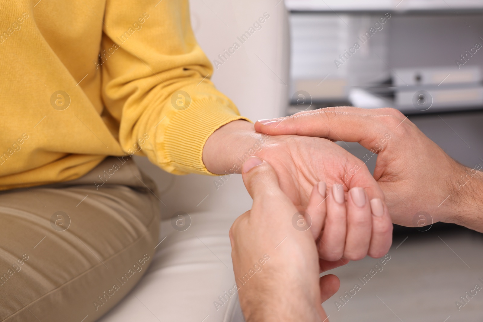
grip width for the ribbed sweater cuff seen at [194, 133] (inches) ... 3
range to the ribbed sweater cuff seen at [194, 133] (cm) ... 42
